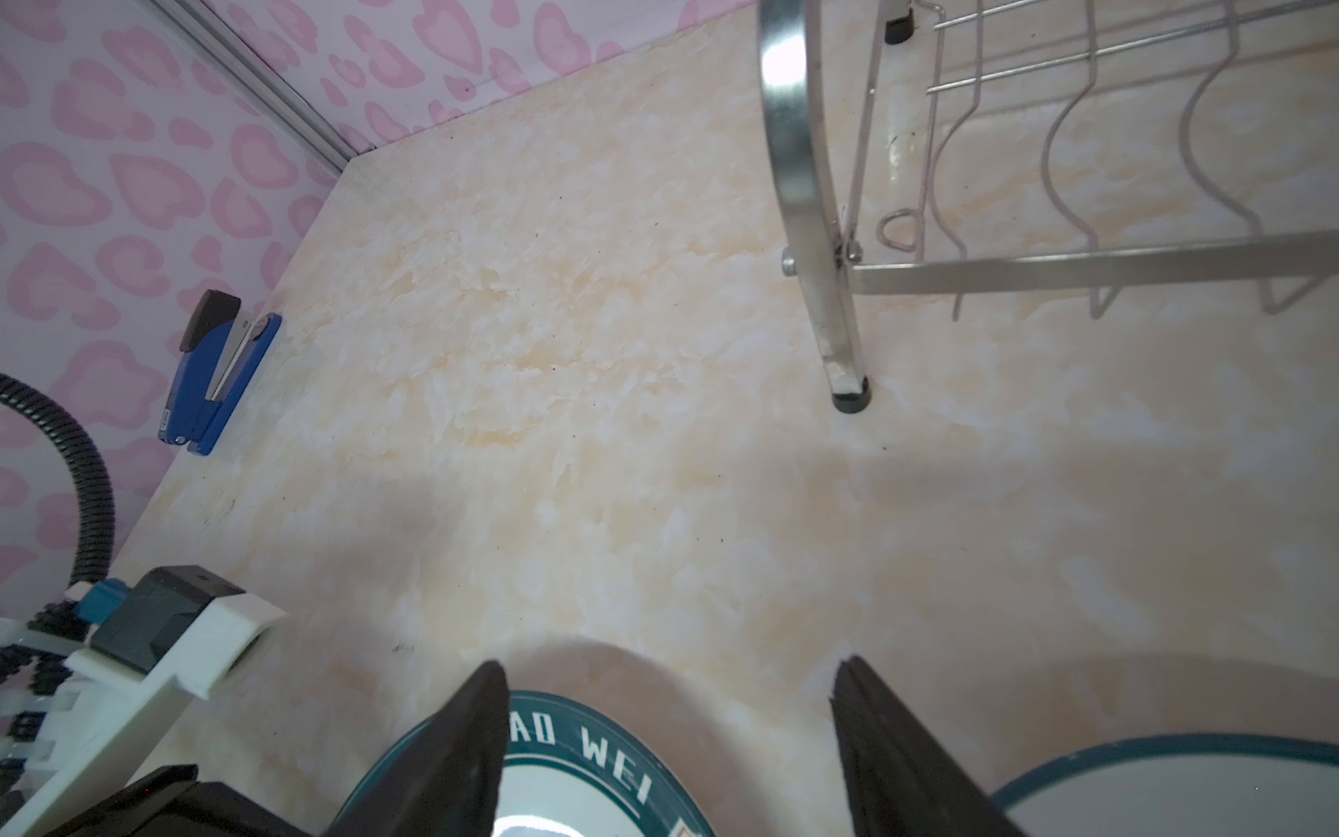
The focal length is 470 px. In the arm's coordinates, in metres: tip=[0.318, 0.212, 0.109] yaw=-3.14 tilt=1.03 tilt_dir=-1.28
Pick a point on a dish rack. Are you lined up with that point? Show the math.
Dish rack: pixel (825, 254)
Spot straight below the gripper: (777, 690)
Error right in the picture ≈ 0.048 m
Error up in the picture ≈ 0.103 m
Picture right, in the arm's axes = (cos(yaw), sin(yaw)) = (cos(-3.14), sin(-3.14)) = (-1.000, -0.002)
Picture up, in the arm's axes = (-sin(yaw), cos(yaw)) = (0.002, -1.000)
Move = error right · picture right + error up · picture up = 0.048 · (-1.000, -0.002) + 0.103 · (0.002, -1.000) = (-0.048, -0.103) m
New position = tip + move = (0.318, 0.212) + (-0.048, -0.103) = (0.270, 0.109) m
Length of the move = √((-0.048)² + (-0.103)²) = 0.114 m
Lined up (within 0.02 m)? 0.114 ≥ 0.02, so no
